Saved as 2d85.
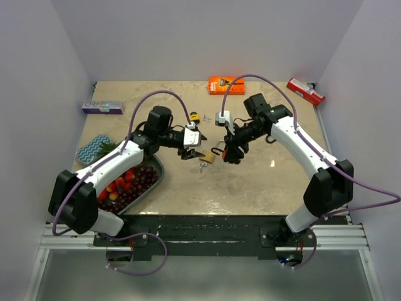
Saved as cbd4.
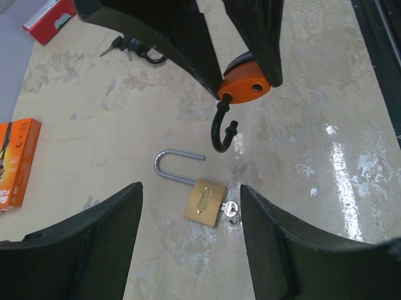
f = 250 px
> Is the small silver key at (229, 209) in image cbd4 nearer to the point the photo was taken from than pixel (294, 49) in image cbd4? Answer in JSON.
{"result": true}
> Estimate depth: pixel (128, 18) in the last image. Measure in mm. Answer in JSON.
{"result_mm": 133}
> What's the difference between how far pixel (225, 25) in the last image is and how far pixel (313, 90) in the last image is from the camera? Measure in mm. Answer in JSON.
{"result_mm": 94}
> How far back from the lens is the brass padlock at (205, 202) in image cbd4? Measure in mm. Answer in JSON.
{"result_mm": 330}
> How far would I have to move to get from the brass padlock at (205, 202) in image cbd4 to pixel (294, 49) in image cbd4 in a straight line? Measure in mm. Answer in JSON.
{"result_mm": 279}
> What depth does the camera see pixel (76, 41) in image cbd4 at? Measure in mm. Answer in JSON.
{"result_mm": 569}
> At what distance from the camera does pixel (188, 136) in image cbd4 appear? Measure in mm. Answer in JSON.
{"result_mm": 390}
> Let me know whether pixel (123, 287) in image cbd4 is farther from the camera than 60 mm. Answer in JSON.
{"result": true}
